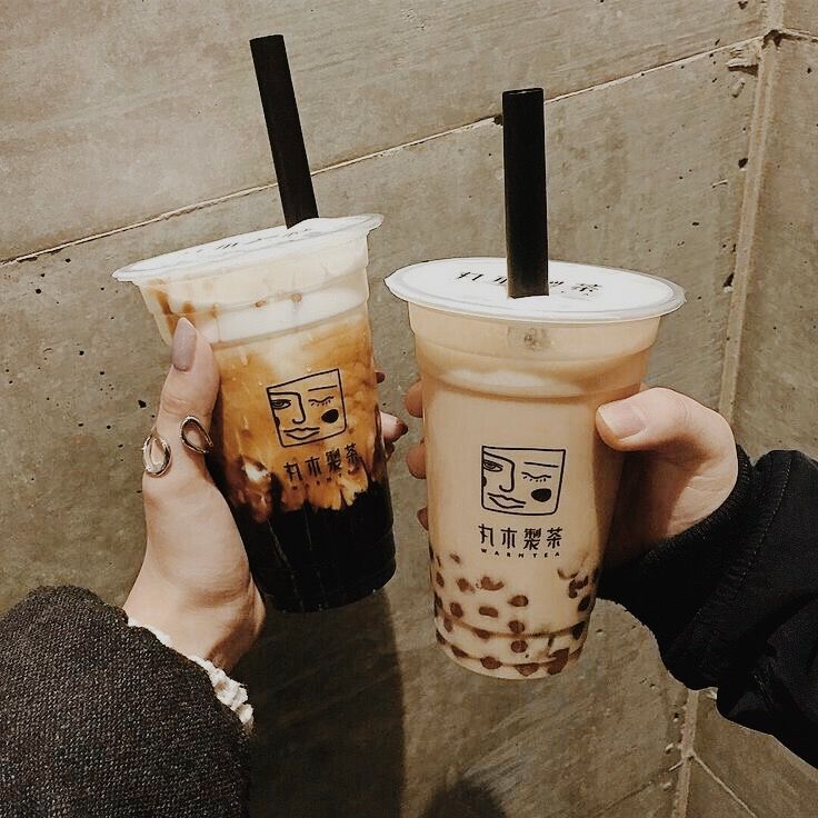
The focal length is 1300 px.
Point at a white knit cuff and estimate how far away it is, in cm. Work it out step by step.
Position in the image: (216, 678)
Endpoints: (129, 617), (252, 717)
Size in pixels = sqrt((252 - 129)^2 + (717 - 617)^2) = 159 px
Physical size ≈ 5.6 cm
Distance from the camera = focal length * physical size / size in pixels = 1300 * 5.6 / 159 = 45.8 cm
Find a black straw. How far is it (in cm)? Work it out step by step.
Position in the image: (525, 192)
Endpoints: (522, 90), (529, 295)
Size in pixels = sqrt((529 - 522)^2 + (295 - 90)^2) = 205 px
Physical size ≈ 6.3 cm
Distance from the camera = focal length * physical size / size in pixels = 1300 * 6.3 / 205 = 40.0 cm
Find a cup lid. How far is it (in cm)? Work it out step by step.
Position in the image: (555, 307)
Endpoints: (386, 282), (684, 300)
Size in pixels = sqrt((684 - 386)^2 + (300 - 282)^2) = 299 px
Physical size ≈ 9.5 cm
Distance from the camera = focal length * physical size / size in pixels = 1300 * 9.5 / 299 = 41.3 cm
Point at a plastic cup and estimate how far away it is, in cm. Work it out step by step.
Position in the image: (524, 448)
Endpoints: (507, 678), (550, 265)
Size in pixels = sqrt((550 - 507)^2 + (678 - 265)^2) = 415 px
Physical size ≈ 13.6 cm
Distance from the camera = focal length * physical size / size in pixels = 1300 * 13.6 / 415 = 42.6 cm
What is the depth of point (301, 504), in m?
0.450
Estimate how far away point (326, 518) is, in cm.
45.7
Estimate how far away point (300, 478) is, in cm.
44.6
